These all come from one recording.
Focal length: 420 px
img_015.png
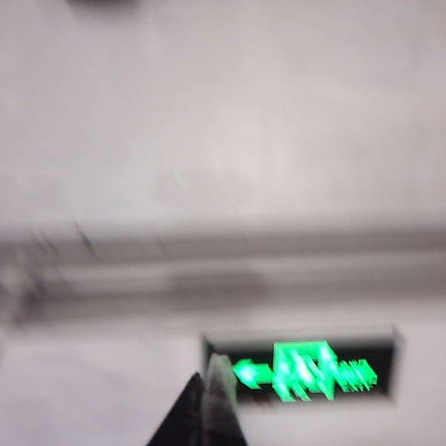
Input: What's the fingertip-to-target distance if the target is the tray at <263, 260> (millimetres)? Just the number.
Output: 296
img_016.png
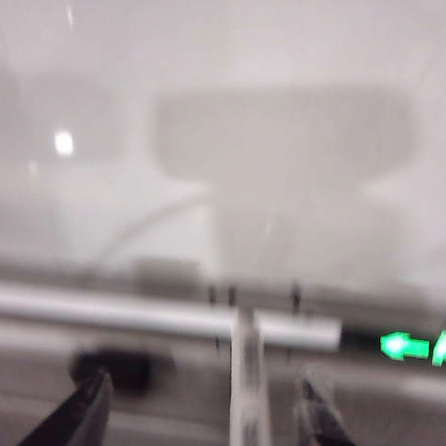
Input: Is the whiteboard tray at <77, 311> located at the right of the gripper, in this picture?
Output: No
